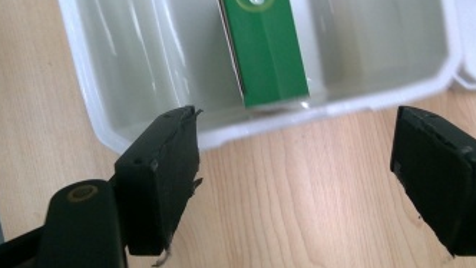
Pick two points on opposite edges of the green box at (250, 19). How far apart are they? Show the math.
Actual span ≈ 2.7 cm
Edges: (224, 25), (291, 11)
Span in pixels = √((291 − 224)² + (25 − 11)²) = 68 px
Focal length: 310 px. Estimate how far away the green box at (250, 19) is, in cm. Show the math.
Distance from the camera = focal length × actual span / span in pixels = 310 × 2.7 / 68 = 12.3 cm
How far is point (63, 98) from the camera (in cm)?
25.5
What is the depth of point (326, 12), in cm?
27.3
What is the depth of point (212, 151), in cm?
26.8
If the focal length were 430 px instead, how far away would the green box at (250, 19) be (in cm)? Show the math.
Distance from the camera = focal length × actual span / span in pixels = 430 × 2.7 / 68 = 17.1 cm
